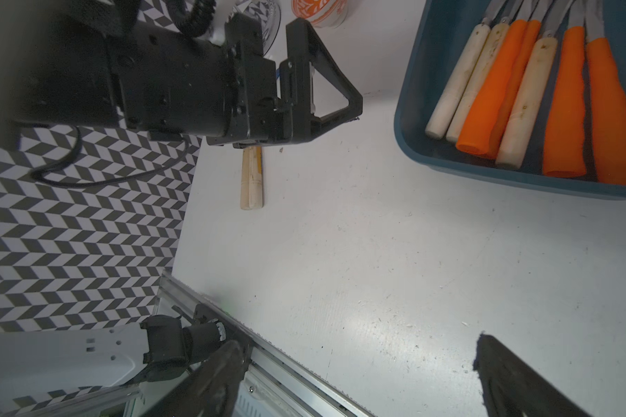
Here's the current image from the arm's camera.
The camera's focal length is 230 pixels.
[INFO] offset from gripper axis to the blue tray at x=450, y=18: 0.134 m to the right, 0.159 m up
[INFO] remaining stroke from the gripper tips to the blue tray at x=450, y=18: 0.292 m
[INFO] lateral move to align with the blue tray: 0.134 m to the right
